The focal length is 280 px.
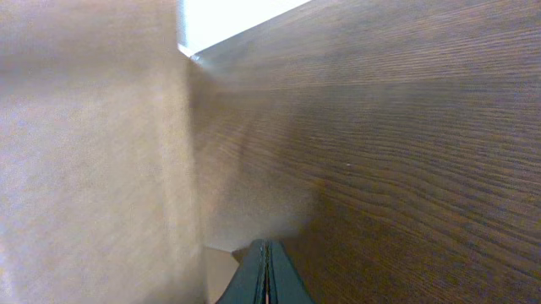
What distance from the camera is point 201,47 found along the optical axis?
78.1cm

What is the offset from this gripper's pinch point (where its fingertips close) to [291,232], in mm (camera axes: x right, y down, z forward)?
(20, 36, 144)

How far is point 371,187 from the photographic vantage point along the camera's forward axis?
0.649 ft

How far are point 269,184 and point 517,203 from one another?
199 mm

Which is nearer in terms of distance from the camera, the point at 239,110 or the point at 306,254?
the point at 306,254

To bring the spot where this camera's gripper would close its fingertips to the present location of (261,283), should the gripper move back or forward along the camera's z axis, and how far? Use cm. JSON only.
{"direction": "back", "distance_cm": 2.4}

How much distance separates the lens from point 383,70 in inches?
9.24

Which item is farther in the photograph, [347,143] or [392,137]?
[347,143]

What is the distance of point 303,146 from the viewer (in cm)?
27.4

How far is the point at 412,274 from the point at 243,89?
1.199 feet

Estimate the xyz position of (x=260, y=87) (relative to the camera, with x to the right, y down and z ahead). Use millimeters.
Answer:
(-11, -93, 404)

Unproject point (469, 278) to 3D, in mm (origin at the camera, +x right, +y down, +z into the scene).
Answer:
(100, 63, 135)

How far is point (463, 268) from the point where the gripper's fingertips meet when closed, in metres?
0.112

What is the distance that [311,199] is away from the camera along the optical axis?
0.236 meters

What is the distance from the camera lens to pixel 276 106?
1.136 feet

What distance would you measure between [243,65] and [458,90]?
37.5cm

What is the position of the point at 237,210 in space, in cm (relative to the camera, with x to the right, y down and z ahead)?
(-3.6, 6.9, 31.7)

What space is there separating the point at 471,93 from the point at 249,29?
0.461m

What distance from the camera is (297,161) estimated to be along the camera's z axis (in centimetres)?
27.1

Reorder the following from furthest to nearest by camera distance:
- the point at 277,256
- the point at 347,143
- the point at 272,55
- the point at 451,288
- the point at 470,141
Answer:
the point at 272,55
the point at 347,143
the point at 470,141
the point at 451,288
the point at 277,256

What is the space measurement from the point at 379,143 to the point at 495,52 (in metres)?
0.089

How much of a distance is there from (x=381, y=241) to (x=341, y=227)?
0.109 feet

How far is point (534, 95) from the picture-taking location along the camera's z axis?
0.146 m

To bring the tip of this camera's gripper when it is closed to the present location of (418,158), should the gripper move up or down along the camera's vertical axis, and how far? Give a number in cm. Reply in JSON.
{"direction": "up", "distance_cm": 3.0}

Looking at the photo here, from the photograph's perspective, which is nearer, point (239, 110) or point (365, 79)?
point (365, 79)

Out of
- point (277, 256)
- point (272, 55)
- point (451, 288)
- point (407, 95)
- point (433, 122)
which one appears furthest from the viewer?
point (272, 55)

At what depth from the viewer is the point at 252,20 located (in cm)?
52.8
